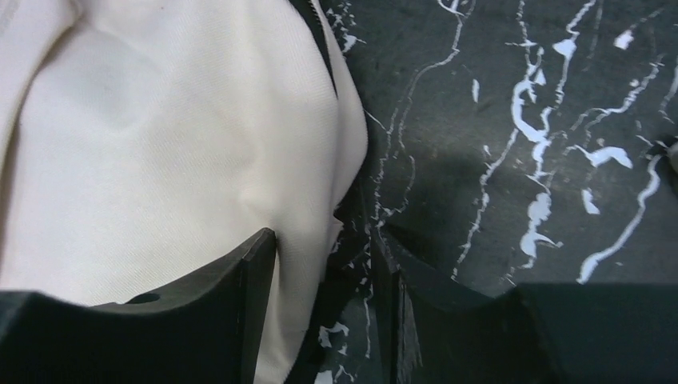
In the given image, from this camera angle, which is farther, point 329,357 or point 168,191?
point 329,357

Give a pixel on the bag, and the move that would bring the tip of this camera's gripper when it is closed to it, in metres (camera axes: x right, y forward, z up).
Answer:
(160,144), offset (-0.065, -0.010, 0.038)

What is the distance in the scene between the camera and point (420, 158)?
0.555 feet

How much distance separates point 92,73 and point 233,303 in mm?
130

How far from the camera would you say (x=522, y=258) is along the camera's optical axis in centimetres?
15.8

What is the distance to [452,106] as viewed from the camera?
163 mm

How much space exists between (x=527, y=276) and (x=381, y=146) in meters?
0.091

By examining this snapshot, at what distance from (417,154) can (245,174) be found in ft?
0.270

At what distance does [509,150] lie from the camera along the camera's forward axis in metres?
0.157

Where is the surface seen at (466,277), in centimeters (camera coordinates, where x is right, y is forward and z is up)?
(6.1, 16.6, -3.9)

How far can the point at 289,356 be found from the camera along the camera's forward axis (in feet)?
0.489

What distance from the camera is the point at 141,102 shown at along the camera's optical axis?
0.143 m

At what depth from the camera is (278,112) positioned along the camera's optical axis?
134 mm

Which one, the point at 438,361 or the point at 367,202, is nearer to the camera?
the point at 438,361

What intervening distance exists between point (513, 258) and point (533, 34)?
10.1 cm

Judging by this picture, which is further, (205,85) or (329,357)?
(329,357)

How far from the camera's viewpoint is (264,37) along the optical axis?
0.135 metres

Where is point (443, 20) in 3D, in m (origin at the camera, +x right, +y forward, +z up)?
(0.049, 0.163, 0.083)
